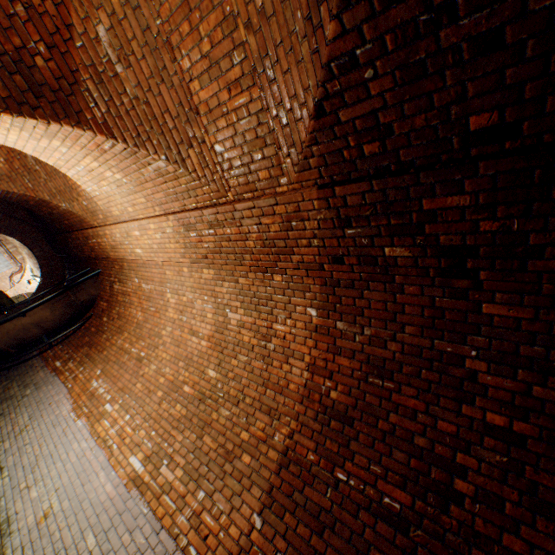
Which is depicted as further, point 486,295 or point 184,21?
point 184,21

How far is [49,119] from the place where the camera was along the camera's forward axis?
2.96 meters

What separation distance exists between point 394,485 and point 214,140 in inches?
142

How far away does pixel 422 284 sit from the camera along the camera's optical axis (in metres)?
2.31

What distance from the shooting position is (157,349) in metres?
5.43

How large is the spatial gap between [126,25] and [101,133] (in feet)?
3.43

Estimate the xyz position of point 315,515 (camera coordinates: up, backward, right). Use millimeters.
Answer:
(-2191, -2555, 347)

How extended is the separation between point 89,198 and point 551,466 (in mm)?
7626

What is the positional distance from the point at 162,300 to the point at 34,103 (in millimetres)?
3628

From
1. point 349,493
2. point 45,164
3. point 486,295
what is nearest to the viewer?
point 486,295

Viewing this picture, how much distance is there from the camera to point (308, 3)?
1510 mm

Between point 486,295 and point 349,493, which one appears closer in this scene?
point 486,295

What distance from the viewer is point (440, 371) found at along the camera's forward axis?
7.68ft

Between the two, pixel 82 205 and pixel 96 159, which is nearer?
pixel 96 159

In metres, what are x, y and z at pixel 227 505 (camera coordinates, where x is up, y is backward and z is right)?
(-2.42, -2.95, -0.53)

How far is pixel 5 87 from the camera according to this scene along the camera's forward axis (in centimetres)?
279

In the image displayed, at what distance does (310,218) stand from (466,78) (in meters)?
1.37

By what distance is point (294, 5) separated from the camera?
161 cm

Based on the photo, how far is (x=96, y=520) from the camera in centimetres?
333

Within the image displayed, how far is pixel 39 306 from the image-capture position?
7.58m

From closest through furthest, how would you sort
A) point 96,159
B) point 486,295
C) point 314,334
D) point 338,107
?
point 338,107, point 486,295, point 314,334, point 96,159

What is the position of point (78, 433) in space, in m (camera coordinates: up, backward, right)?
(-2.65, -4.72, -3.38)

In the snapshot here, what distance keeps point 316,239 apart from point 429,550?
8.42 ft
